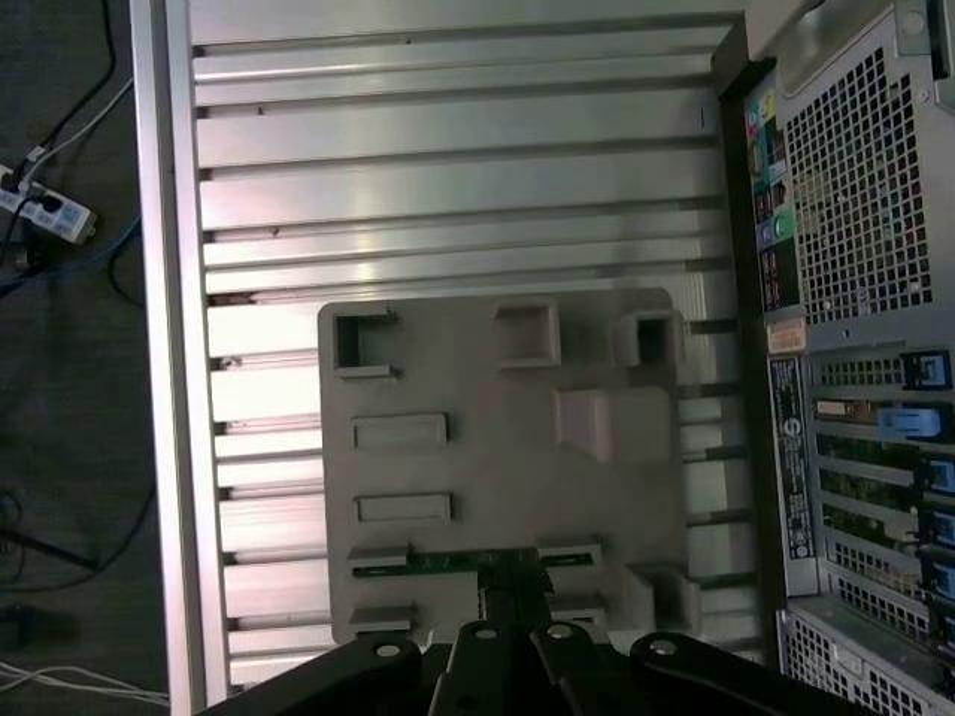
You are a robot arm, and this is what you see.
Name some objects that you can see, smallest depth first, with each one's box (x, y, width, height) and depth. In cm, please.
gray plastic tray: [319, 289, 378, 354], 35.6 cm
white power strip: [0, 166, 97, 79], 117.1 cm

